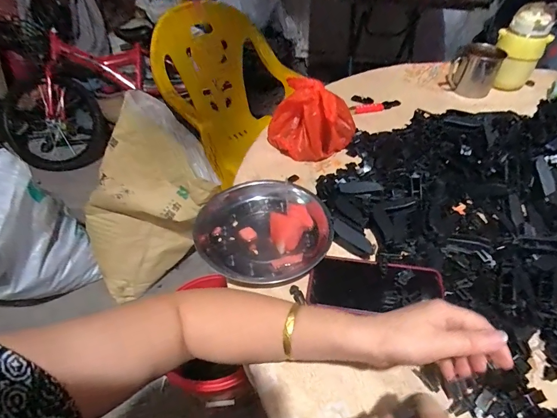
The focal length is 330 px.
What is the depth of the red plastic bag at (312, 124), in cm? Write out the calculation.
Opposite edges: (267, 128), (356, 128)
Physical span ≈ 16.4 cm
Span in pixels = 356 - 267 = 89 px
Depth = focal length * physical span / span in pixels = 330 * 16.4 / 89 = 60.8 cm
